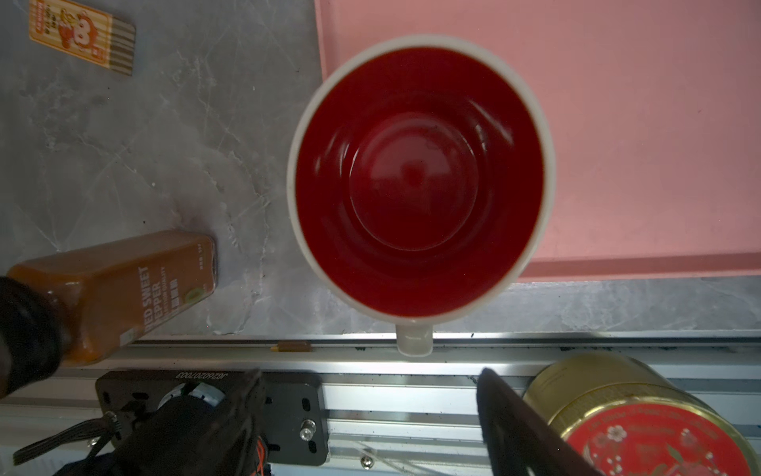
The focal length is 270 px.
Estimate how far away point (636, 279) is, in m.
0.14
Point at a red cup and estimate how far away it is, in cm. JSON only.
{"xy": [421, 161], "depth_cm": 15.3}
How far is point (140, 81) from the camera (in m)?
0.18
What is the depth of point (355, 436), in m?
0.21
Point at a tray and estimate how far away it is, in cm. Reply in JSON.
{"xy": [643, 75], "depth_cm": 13.6}
